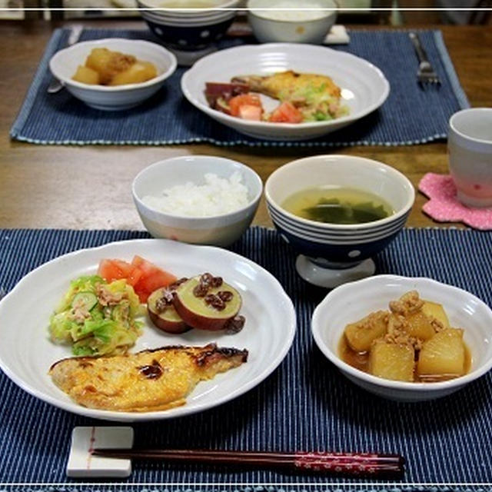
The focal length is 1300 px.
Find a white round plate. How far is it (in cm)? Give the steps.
Position in the image: (284, 58)
Endpoints: (181, 80), (389, 88)
Apparent size = √((389 − 181)² + (88 − 80)²) = 208 px
Actual size ≈ 22.7 cm
Distance from the camera = focal length × actual size ÷ apparent size = 1300 × 22.7 ÷ 208 = 141.9 cm
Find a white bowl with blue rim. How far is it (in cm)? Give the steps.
Position in the image: (338, 239)
Endpoints: (283, 237), (412, 185)
Apparent size = √((412 − 283)² + (237 − 185)²) = 139 px
Actual size ≈ 11.7 cm
Distance from the camera = focal length × actual size ÷ apparent size = 1300 × 11.7 ÷ 139 = 109.4 cm
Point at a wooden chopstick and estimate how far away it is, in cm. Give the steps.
Position in the image: (274, 458)
Endpoints: (92, 451), (401, 465)
Apparent size = √((401 − 92)² + (465 − 451)²) = 309 px
Actual size ≈ 21.7 cm
Distance from the camera = focal length × actual size ÷ apparent size = 1300 × 21.7 ÷ 309 = 91.3 cm
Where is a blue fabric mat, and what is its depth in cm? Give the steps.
Position in the image: (195, 125)
Endpoints: (17, 119), (463, 91)
Apparent size = √((463 − 17)² + (119 − 91)²) = 447 px
Actual size ≈ 46.7 cm
Distance from the camera = focal length × actual size ÷ apparent size = 1300 × 46.7 ÷ 447 = 135.8 cm
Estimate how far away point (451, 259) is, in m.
1.128
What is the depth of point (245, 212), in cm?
109.3
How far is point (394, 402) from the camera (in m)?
0.967
